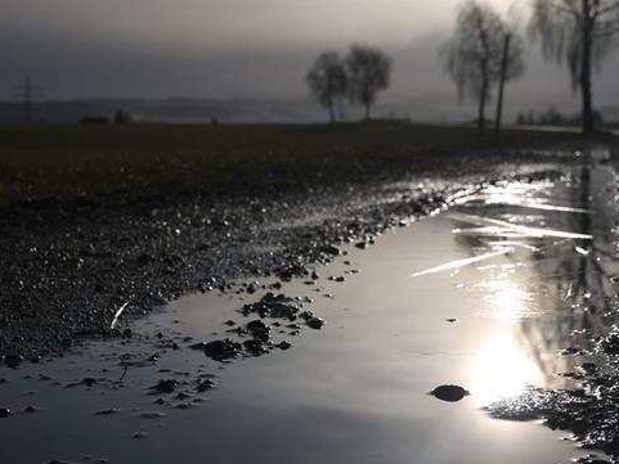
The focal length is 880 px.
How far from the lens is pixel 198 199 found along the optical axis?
15735 millimetres

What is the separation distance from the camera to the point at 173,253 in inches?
399

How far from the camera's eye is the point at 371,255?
34.1 feet

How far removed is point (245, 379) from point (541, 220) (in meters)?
8.68

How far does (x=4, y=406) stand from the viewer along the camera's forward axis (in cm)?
518

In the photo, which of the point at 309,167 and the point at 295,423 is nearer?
the point at 295,423

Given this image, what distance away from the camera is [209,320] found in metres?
7.11

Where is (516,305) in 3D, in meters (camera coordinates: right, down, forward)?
(1.73, 0.62, 7.28)

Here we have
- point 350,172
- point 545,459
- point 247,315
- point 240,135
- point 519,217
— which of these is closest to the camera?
point 545,459

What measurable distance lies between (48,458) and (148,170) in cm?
1688

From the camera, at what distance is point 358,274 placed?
9124mm

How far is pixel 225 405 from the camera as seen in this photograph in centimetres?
501

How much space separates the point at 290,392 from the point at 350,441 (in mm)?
879

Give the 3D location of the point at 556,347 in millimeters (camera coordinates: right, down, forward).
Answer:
(1668, 788, 5876)

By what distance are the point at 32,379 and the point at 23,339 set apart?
989mm

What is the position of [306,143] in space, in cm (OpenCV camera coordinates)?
(-7, -423, 4222)

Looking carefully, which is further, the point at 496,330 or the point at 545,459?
the point at 496,330

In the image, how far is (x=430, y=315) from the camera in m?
7.09

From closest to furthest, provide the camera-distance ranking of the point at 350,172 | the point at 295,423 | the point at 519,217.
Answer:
the point at 295,423 < the point at 519,217 < the point at 350,172

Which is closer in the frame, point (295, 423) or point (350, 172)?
point (295, 423)

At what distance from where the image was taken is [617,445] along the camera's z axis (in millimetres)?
4008

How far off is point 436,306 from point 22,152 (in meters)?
29.9

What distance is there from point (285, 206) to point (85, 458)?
1101cm
